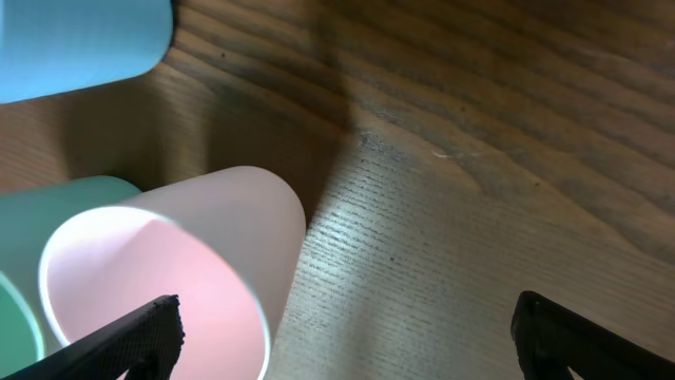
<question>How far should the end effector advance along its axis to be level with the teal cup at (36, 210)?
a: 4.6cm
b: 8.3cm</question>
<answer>a: 4.6cm</answer>
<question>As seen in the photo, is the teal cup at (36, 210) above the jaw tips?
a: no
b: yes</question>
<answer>b: yes</answer>
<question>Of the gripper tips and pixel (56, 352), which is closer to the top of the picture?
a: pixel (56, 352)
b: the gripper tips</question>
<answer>b: the gripper tips</answer>
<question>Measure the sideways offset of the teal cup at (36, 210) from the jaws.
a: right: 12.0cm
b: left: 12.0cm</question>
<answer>b: left: 12.0cm</answer>
